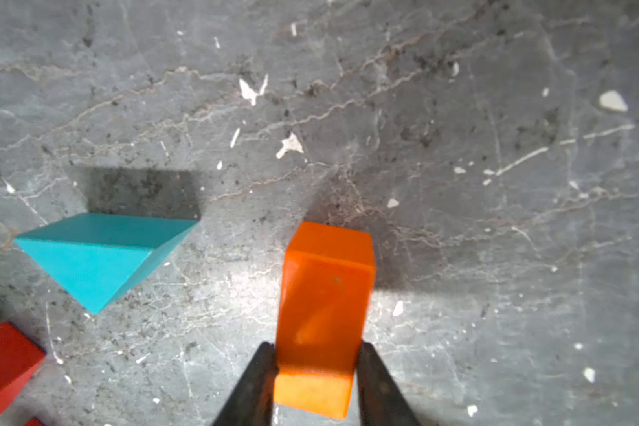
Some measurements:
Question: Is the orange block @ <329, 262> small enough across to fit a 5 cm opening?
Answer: Yes

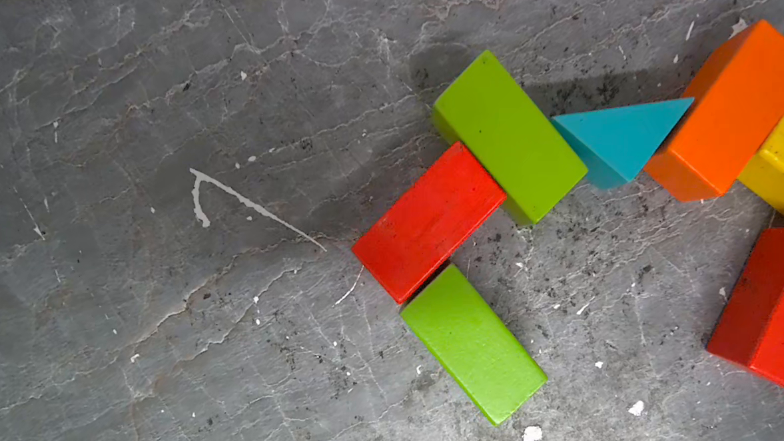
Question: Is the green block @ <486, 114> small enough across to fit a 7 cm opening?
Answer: Yes

